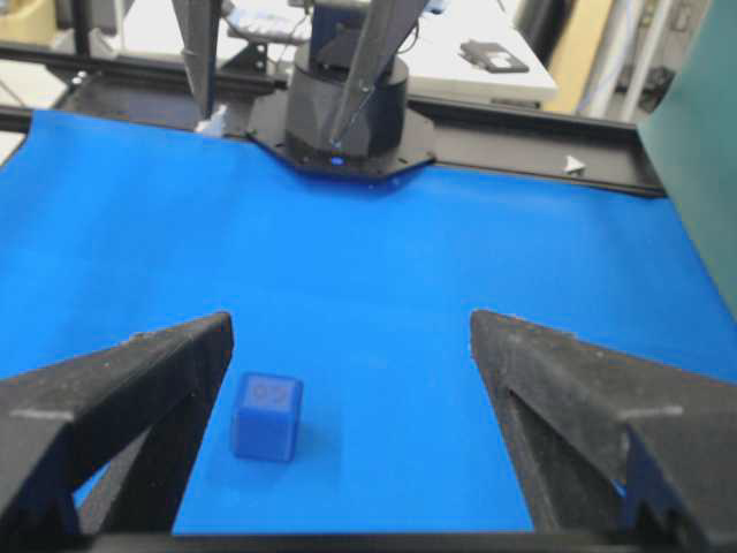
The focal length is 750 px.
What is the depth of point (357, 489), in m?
0.466
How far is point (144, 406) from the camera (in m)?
0.108
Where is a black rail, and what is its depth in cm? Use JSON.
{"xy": [519, 126], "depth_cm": 91.8}
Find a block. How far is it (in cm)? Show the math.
Pixel: (266, 416)
Endpoints: (261, 460), (272, 375)
Apparent size = √((272 − 261)² + (460 − 375)²) = 86 px
Actual size ≈ 5.4 cm
Depth = focal length × actual size / apparent size = 750 × 5.4 / 86 = 47.1 cm
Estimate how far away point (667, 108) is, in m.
0.894
